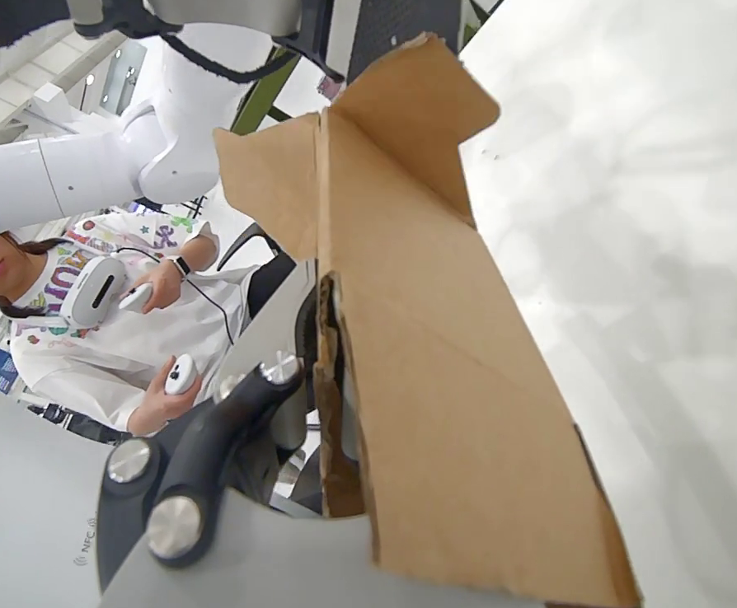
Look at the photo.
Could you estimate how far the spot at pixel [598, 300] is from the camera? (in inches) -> 9.8in
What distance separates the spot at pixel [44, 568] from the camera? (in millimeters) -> 323mm
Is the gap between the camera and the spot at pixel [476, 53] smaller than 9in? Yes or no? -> No
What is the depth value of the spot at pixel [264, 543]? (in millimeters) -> 60mm
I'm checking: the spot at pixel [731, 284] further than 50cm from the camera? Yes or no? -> No
